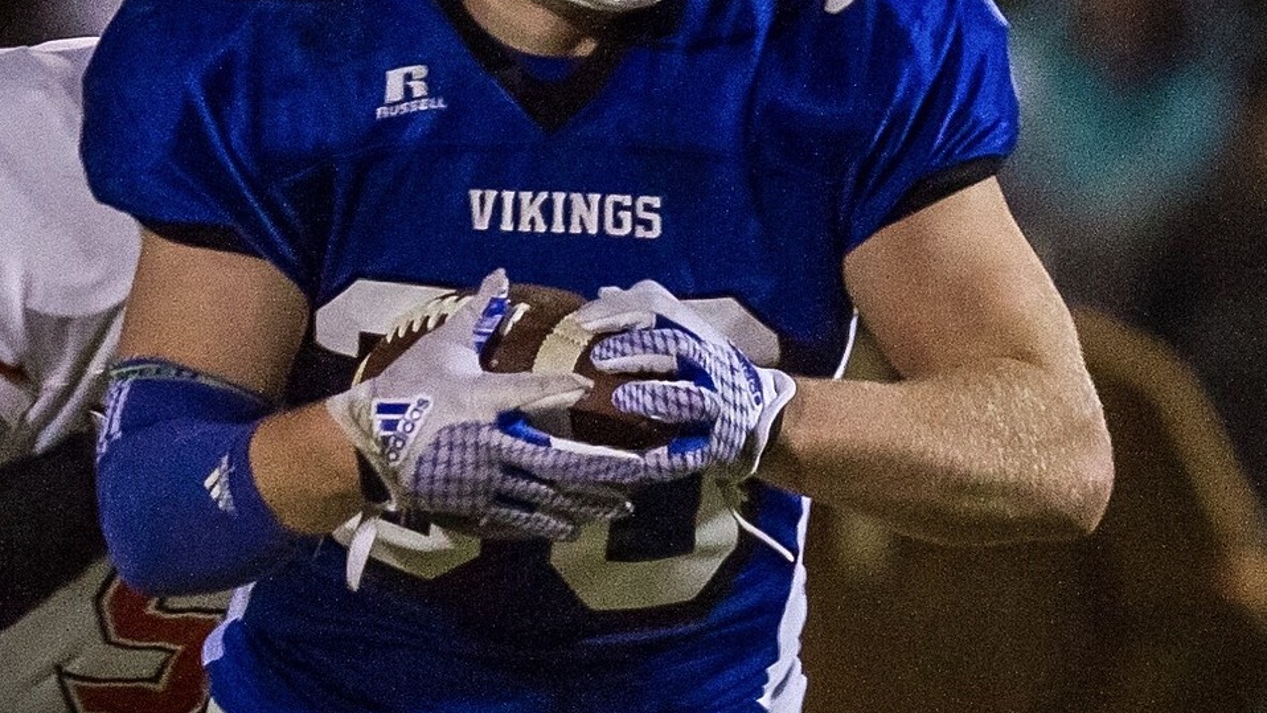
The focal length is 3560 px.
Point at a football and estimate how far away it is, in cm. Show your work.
Location: (537, 349)
Endpoints: (409, 312), (675, 430)
Size in the image = √((675 - 409)² + (430 - 312)²) = 291 px
Actual size ≈ 18.7 cm
Distance from the camera = focal length × actual size / size in the image = 3560 × 18.7 / 291 = 228.8 cm
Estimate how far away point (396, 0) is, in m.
2.60
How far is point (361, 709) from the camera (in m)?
2.58
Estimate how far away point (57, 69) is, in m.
2.93
